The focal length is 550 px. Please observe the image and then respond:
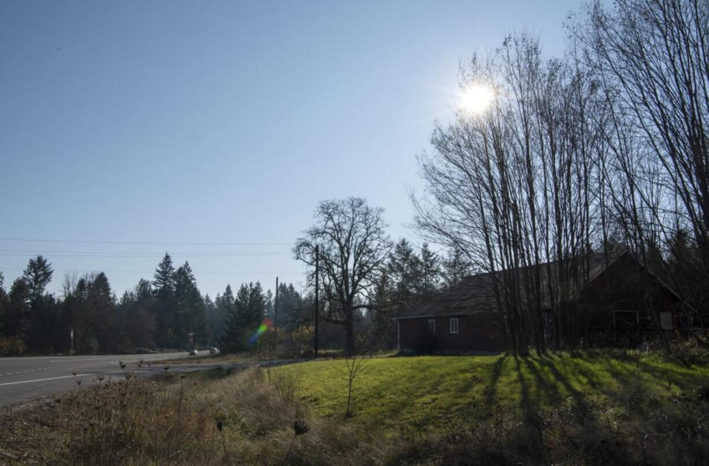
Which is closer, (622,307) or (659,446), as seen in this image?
(659,446)

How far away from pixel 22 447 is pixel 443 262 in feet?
44.1

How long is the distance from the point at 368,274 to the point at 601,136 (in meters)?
36.2

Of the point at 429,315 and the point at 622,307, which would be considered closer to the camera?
the point at 622,307

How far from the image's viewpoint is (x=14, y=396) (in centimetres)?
1461

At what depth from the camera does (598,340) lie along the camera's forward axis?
63.6 ft

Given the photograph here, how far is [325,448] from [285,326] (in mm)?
44671

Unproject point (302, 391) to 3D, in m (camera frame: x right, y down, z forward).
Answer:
(-1.33, 4.06, 14.06)

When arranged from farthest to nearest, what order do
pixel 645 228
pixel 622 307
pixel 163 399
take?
pixel 622 307 → pixel 645 228 → pixel 163 399

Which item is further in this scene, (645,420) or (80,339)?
(80,339)

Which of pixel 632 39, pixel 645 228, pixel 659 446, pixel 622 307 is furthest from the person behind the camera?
pixel 622 307

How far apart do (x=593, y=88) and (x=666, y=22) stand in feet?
10.0

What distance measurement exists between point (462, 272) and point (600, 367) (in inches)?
284

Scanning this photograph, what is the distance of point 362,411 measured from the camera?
35.1 ft

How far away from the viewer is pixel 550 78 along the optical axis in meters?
15.4

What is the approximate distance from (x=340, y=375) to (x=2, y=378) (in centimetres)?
1319

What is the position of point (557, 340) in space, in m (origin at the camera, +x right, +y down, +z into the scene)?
(6.32, 3.36, 17.09)

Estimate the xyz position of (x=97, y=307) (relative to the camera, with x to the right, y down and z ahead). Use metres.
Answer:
(-34.87, 10.08, 74.31)

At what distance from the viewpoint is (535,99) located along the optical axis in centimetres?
1572

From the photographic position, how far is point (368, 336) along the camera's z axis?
55000mm

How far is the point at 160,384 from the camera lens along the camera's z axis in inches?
515

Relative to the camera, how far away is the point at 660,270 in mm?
14648

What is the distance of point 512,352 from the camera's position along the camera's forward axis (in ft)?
53.8
